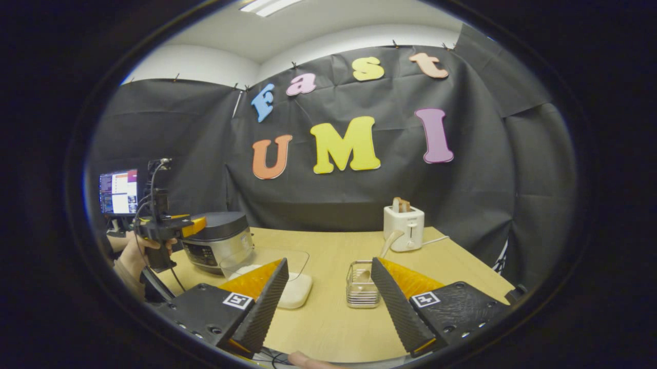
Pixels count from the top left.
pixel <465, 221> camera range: 60 centimetres
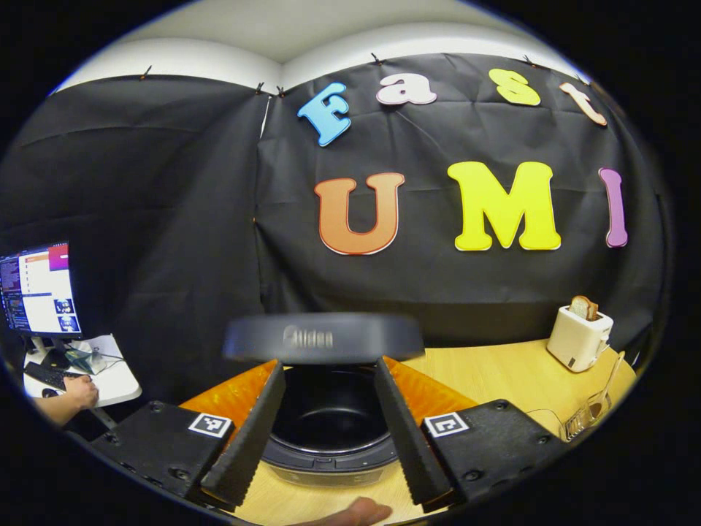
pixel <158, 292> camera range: 59 centimetres
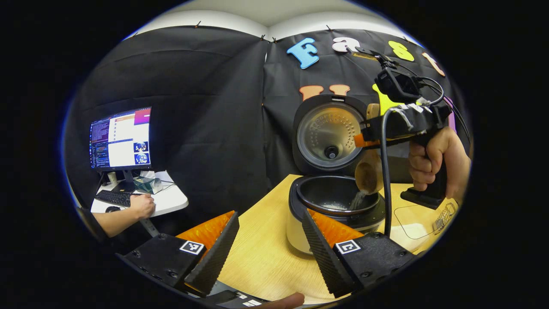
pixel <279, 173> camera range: 96 centimetres
